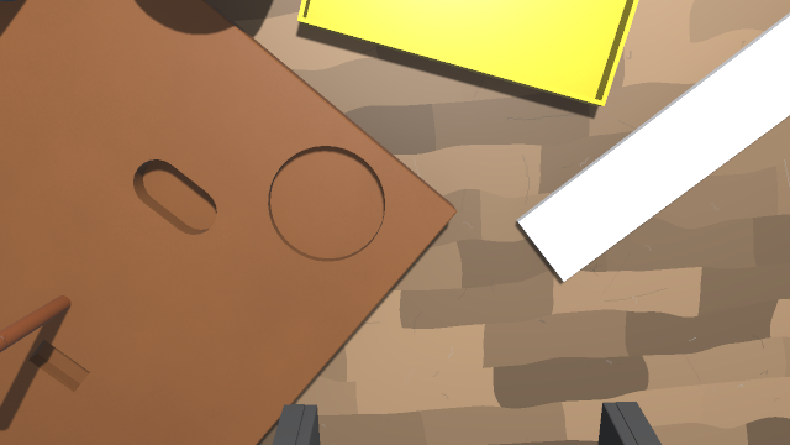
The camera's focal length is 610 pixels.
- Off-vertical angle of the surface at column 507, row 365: 90 degrees
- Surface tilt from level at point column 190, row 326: 0 degrees
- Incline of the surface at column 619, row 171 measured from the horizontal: 0 degrees
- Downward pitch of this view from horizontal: 79 degrees
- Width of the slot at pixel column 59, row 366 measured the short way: 1 cm
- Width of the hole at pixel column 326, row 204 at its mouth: 4 cm
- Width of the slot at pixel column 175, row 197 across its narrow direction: 2 cm
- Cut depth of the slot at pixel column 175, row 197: 1 cm
